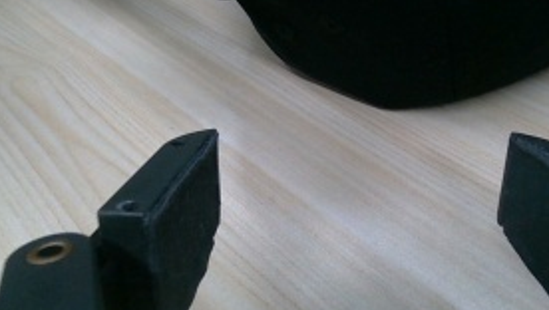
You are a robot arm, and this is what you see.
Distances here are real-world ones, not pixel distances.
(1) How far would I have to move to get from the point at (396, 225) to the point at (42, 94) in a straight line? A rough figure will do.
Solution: 16 cm.
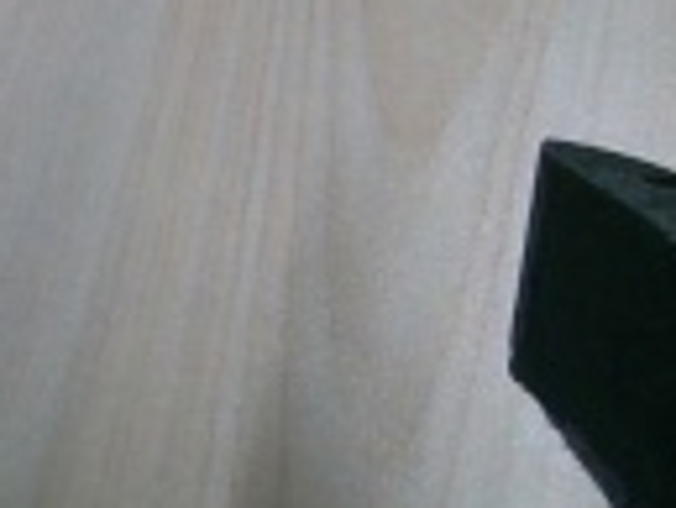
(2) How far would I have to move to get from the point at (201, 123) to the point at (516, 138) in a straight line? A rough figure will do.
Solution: 4 cm.
